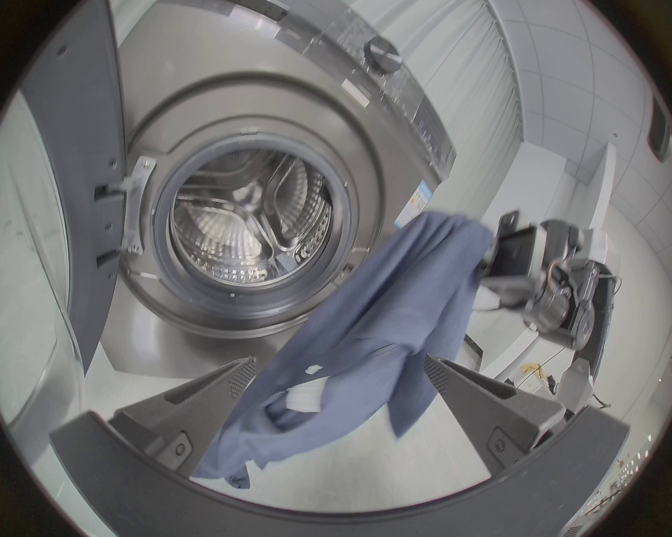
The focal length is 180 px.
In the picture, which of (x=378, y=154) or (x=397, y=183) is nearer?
(x=378, y=154)

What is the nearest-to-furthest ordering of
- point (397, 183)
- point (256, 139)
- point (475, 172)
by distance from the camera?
point (256, 139) → point (397, 183) → point (475, 172)

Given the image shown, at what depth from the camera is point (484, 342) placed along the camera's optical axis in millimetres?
1808

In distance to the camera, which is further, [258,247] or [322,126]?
[258,247]

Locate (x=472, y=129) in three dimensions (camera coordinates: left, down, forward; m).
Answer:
(-1.051, -1.060, 0.959)

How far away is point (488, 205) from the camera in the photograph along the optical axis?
5.940 feet

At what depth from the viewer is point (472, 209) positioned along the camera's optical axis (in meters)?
1.62

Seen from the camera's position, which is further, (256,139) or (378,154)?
(378,154)

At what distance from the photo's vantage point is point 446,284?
5.18 inches

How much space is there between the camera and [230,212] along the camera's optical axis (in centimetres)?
46.5

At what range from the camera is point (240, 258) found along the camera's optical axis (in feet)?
1.77

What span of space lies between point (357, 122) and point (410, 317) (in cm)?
25.9

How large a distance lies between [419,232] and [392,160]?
0.655 feet

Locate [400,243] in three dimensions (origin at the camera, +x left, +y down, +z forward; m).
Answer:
(-0.057, -0.021, 0.151)

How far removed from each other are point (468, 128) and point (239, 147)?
159.4 cm

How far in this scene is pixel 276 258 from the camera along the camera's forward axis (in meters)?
0.59

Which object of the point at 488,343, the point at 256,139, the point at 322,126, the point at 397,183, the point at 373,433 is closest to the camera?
the point at 256,139

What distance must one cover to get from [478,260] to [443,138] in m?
0.32

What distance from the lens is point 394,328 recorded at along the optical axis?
12.3 centimetres

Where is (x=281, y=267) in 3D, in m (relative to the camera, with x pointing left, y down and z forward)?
(0.170, 0.000, 0.560)

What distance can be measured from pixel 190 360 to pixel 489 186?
105.39 inches

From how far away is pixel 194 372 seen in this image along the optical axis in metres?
0.35

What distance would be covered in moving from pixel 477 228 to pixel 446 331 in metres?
0.09
